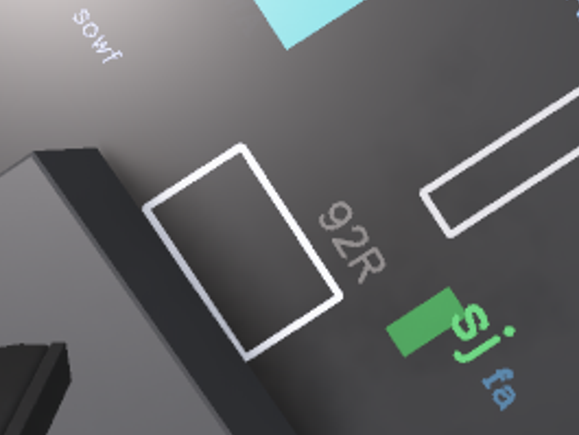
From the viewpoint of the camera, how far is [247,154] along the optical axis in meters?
0.271

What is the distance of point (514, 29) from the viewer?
0.263 m

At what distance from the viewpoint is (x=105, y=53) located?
27.1 cm

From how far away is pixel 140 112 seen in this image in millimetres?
272
